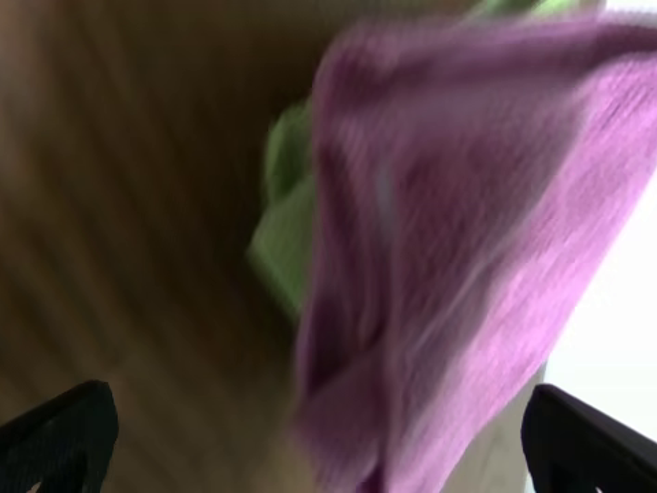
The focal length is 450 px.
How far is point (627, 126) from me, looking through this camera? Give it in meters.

0.127 meters.

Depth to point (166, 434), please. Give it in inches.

5.3 inches.

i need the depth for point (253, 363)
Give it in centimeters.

15.3 centimeters.

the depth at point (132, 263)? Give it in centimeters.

10.8 centimeters.

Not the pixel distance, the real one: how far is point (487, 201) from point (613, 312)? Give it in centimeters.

36.5 centimeters.

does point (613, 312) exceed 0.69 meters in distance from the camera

No.

